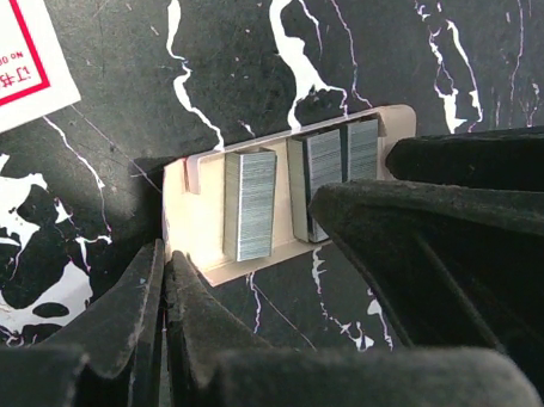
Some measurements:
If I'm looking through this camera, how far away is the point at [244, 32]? It's 5.9 inches away.
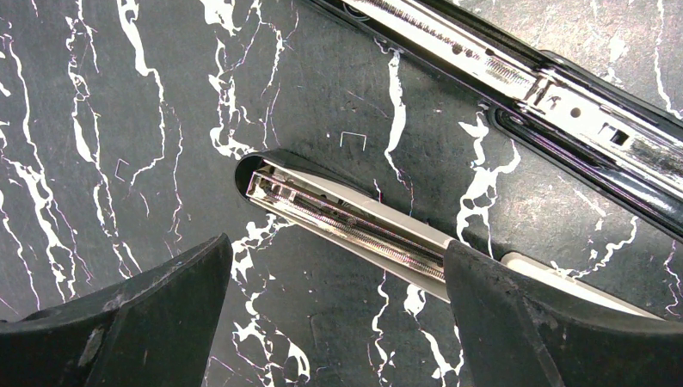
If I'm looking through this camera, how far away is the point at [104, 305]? It's 3.1 inches away.
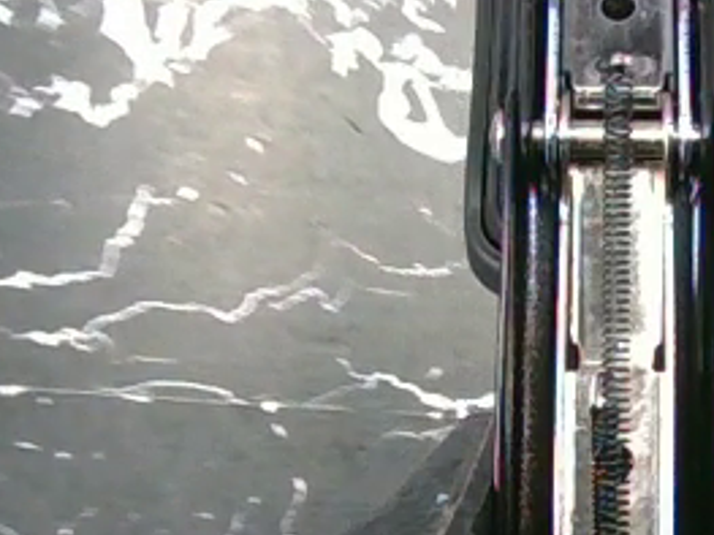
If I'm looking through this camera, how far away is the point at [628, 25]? It's 5.4 inches away.
